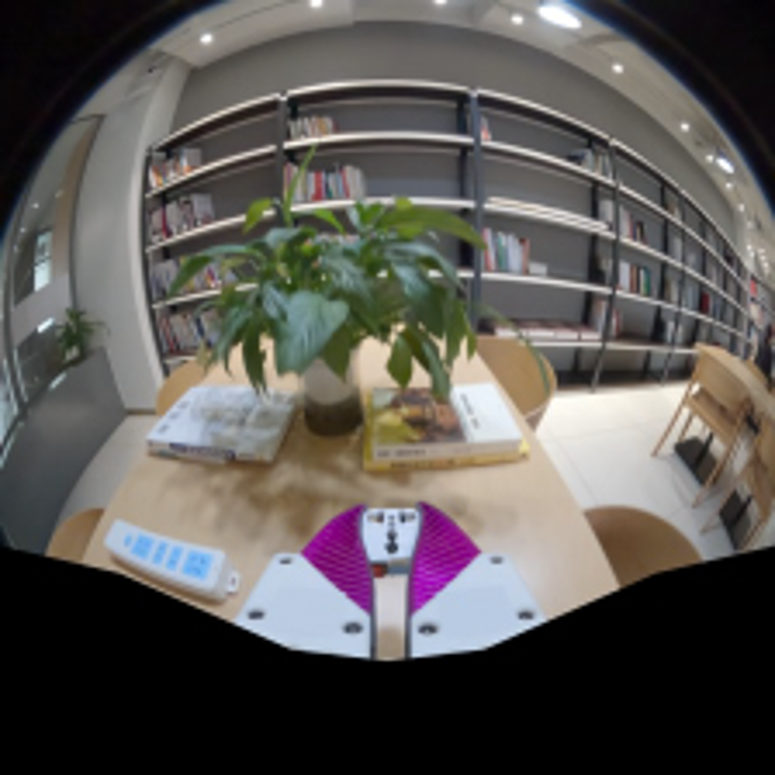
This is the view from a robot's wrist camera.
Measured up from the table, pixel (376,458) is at 0.9 inches.
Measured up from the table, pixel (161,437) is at 1.3 inches.
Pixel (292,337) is 8.3 inches above the table.
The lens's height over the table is 11.6 inches.
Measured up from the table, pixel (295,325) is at 8.6 inches.
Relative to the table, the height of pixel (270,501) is 0.0 inches.
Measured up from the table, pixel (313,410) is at 1.8 inches.
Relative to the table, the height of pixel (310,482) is 0.0 inches.
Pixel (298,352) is 8.0 inches above the table.
